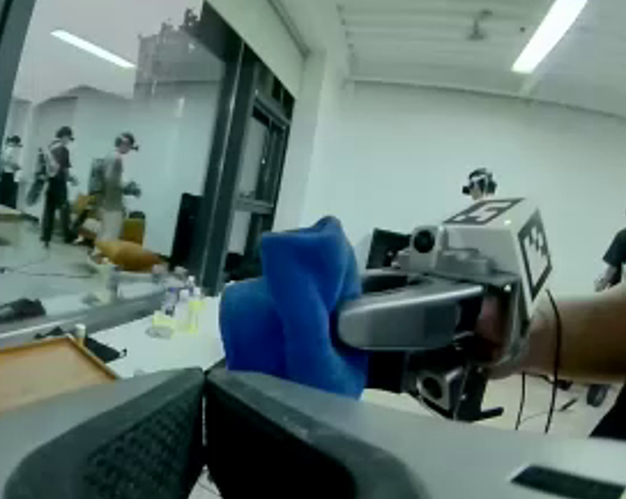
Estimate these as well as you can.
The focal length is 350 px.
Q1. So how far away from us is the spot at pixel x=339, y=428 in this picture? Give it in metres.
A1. 0.079 m.

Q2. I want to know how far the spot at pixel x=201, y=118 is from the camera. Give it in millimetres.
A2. 2058 mm.

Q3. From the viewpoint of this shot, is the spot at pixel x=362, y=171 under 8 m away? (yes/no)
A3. Yes.

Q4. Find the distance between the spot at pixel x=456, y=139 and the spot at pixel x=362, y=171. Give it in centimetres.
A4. 104.2 cm.

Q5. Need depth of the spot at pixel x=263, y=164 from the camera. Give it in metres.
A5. 2.910 m.

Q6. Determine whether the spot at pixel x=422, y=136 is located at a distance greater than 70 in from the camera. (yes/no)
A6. Yes.

